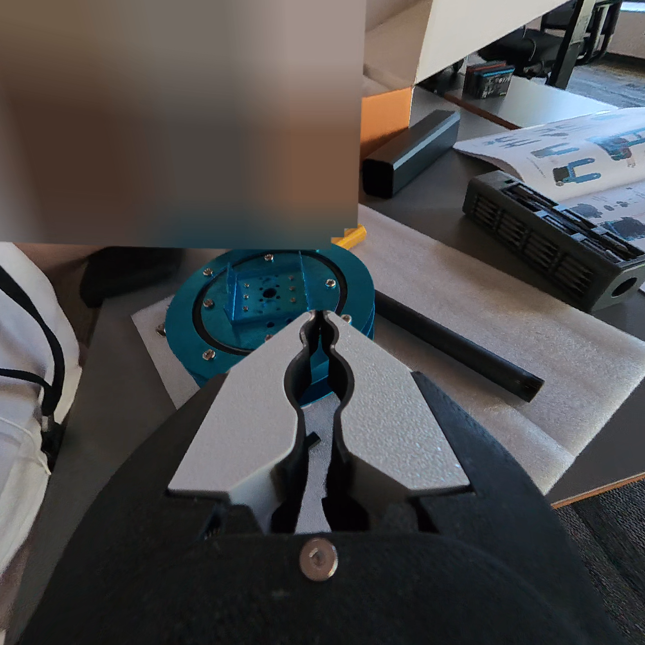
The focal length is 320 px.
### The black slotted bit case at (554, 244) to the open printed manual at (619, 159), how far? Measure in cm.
20.5cm

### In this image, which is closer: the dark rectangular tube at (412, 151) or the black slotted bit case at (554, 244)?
the black slotted bit case

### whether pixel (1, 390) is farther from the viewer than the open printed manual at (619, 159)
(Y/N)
N

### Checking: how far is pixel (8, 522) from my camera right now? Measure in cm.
16.9cm

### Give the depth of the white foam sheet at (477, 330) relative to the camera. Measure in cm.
24.2cm

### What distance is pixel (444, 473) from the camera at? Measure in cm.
6.5cm

